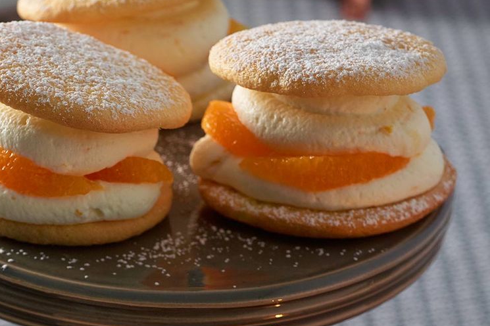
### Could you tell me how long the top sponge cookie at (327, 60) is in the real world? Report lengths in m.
0.070

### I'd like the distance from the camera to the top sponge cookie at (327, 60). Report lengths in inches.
19.2

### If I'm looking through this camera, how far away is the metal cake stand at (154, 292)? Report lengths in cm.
46.8

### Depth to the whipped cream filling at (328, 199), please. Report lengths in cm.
49.8

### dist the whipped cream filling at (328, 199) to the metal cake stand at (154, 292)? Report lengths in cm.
6.5

